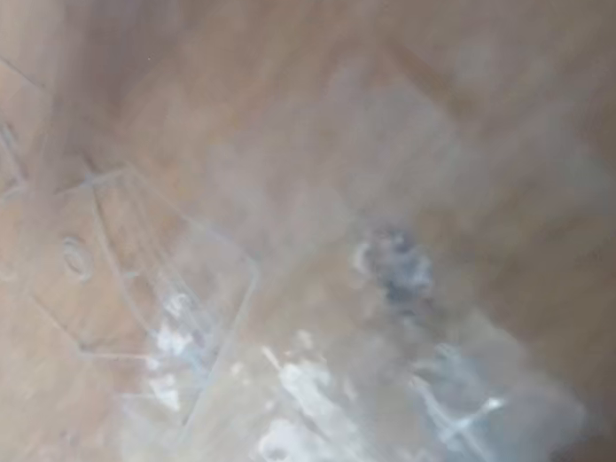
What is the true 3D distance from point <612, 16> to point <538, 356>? About 4 cm.
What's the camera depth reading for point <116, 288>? About 12 cm.
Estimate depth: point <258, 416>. About 11 cm.
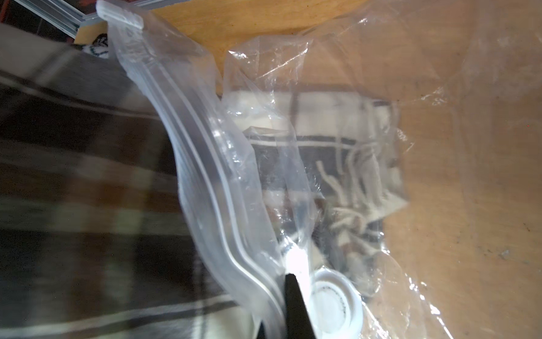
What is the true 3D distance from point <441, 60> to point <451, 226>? About 16 cm.
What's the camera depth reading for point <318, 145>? About 23 cm.
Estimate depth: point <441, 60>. About 21 cm.
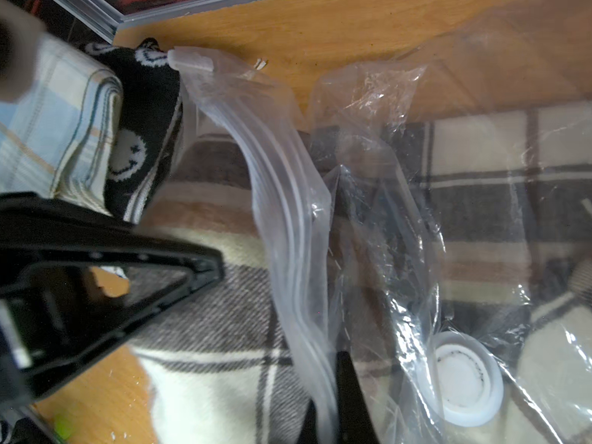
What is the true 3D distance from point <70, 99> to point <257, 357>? About 37 cm.
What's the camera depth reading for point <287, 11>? About 39 cm.
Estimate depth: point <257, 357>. About 12 cm.
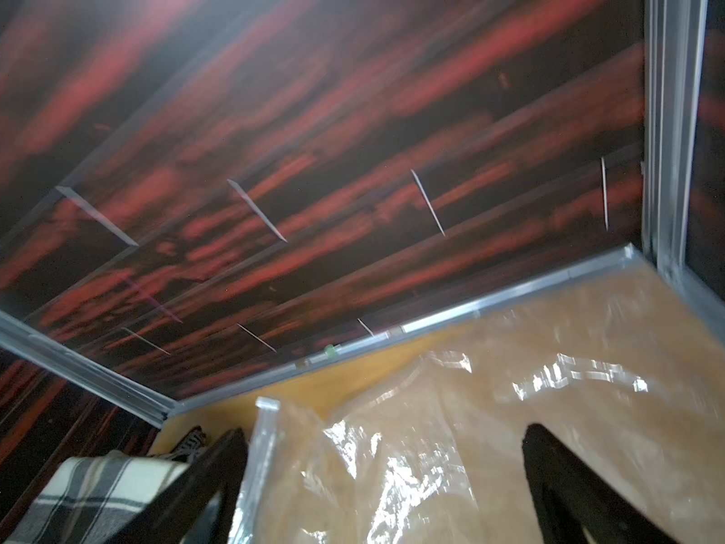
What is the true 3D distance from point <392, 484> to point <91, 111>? About 58 cm.
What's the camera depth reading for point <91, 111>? About 37 cm.
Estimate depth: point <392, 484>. About 42 cm.
